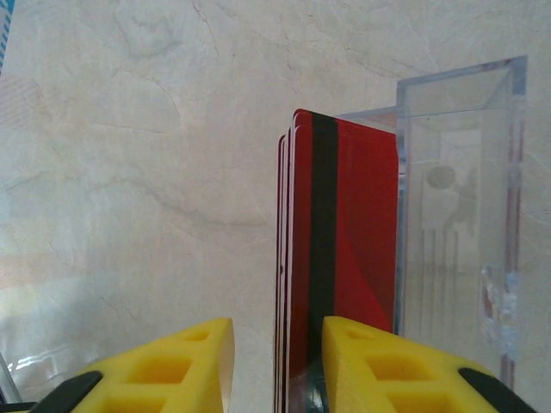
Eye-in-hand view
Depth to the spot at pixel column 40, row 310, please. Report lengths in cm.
38.8 centimetres
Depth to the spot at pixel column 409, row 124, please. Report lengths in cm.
16.4 centimetres
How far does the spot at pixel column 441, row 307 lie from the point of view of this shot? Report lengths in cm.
15.6 centimetres
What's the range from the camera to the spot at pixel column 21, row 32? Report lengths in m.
0.406 metres
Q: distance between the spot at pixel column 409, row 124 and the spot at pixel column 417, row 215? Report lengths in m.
0.044 metres
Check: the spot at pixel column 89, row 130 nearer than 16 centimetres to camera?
no
